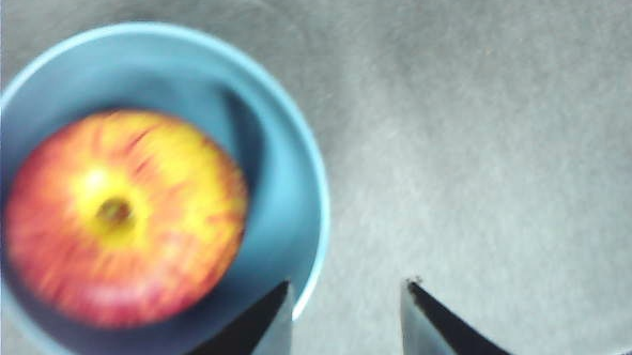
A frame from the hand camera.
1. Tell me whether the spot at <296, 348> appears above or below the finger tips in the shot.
In the shot, the spot at <296, 348> is below the finger tips.
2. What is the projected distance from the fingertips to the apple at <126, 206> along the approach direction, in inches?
Something like 1.1 inches.
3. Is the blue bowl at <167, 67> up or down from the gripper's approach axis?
It's up in the gripper's frame.
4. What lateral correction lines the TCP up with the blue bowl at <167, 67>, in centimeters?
Around 7.0 centimeters left.
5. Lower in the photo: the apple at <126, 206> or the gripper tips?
In the photo, the gripper tips appear lower than the apple at <126, 206>.
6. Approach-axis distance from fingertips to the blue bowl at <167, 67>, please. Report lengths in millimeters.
That'd be 75 millimeters.
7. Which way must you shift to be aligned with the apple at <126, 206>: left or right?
Left!
